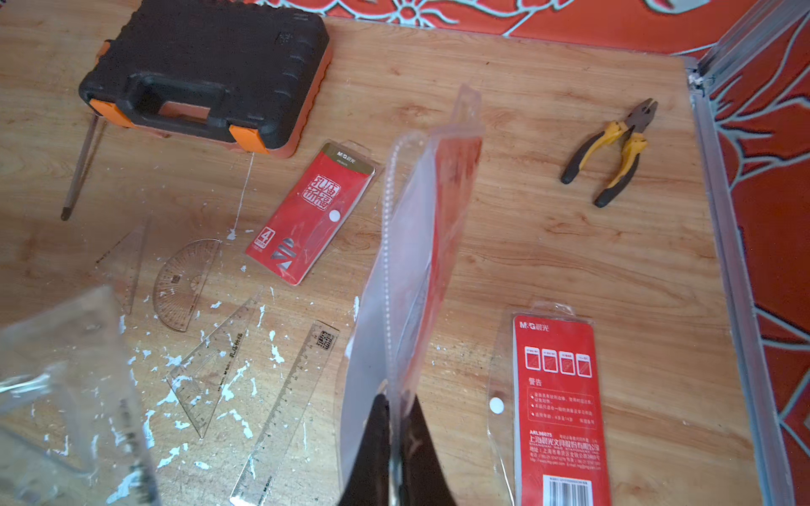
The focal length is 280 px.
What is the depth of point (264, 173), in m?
0.362
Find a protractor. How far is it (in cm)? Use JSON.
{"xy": [183, 284], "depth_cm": 31.7}
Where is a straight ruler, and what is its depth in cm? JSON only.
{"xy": [284, 412], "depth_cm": 27.2}
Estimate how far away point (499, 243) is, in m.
0.322
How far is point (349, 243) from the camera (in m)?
0.327
